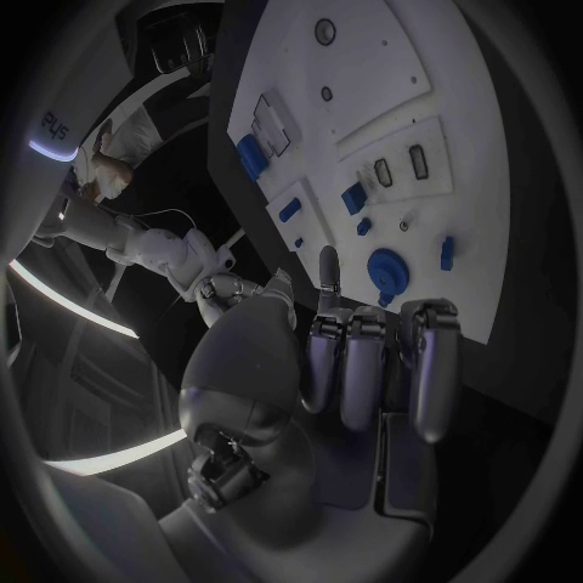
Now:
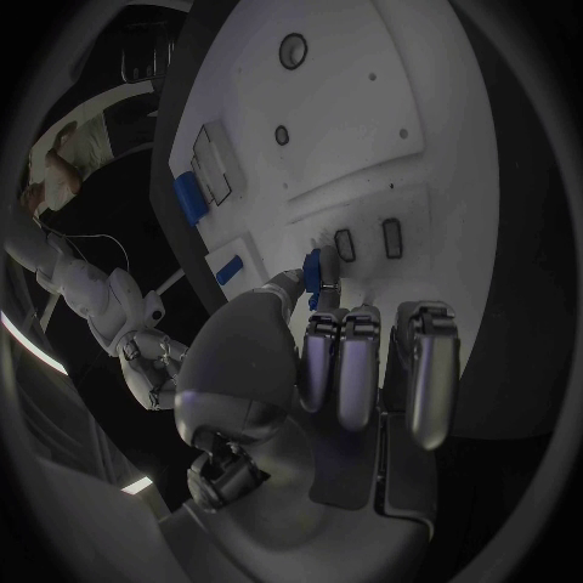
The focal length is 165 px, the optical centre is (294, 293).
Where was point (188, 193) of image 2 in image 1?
[251, 151]
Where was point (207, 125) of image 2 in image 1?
[264, 94]
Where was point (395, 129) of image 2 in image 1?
[407, 77]
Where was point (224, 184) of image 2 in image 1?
[283, 138]
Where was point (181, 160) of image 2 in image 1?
[241, 127]
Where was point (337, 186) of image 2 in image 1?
[372, 127]
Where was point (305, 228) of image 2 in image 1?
[351, 163]
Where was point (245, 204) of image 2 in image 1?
[302, 153]
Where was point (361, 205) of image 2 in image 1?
[391, 138]
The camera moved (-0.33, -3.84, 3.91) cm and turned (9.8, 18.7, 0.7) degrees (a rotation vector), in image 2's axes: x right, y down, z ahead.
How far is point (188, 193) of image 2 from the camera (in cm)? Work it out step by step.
Same point in image 1: (251, 151)
Lens distortion: too large to triangulate
Depth ≈ 18.9 cm
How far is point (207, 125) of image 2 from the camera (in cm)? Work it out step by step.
Same point in image 1: (264, 94)
Lens distortion: too large to triangulate
Depth ≈ 11.9 cm
